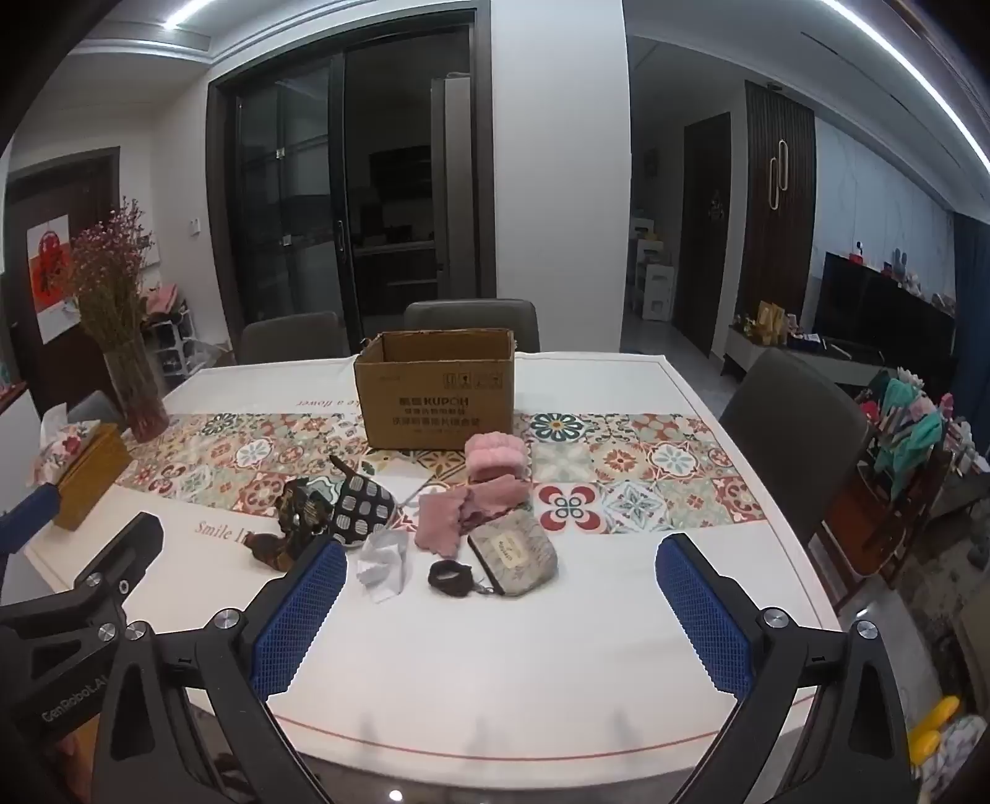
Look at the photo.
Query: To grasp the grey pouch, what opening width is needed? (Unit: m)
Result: 0.076 m
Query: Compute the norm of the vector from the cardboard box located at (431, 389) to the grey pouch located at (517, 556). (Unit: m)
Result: 0.260 m
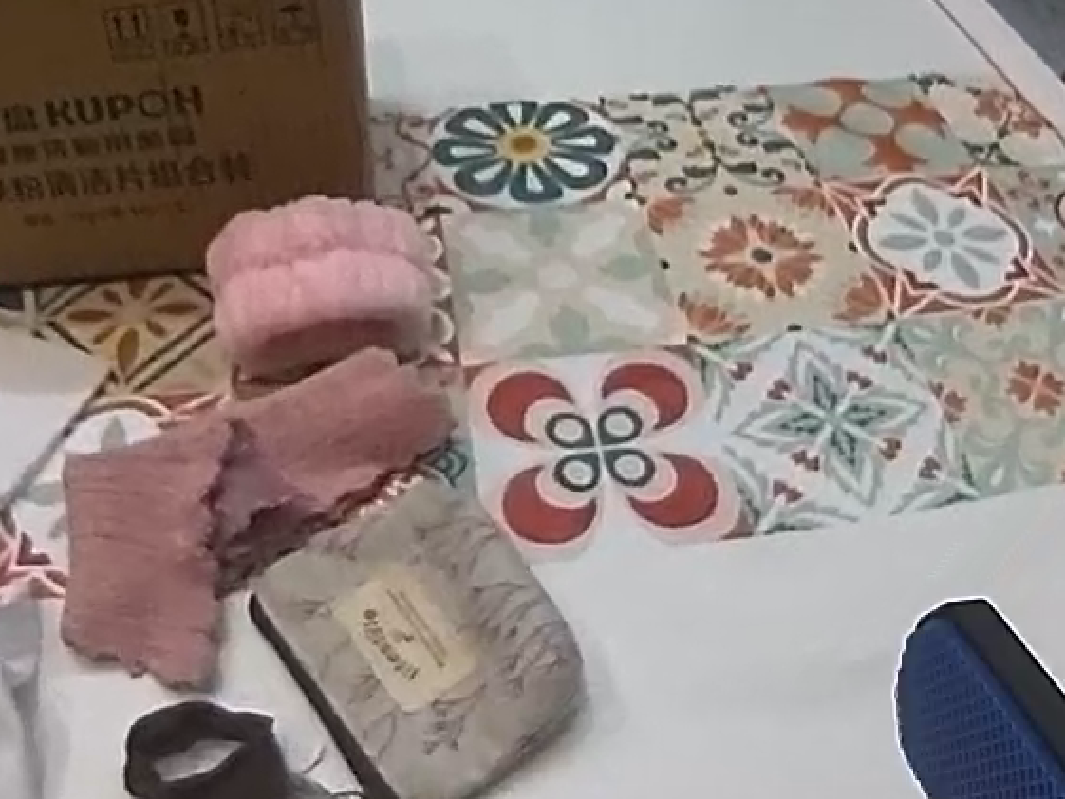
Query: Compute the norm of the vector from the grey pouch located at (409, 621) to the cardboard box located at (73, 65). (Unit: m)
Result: 0.244 m
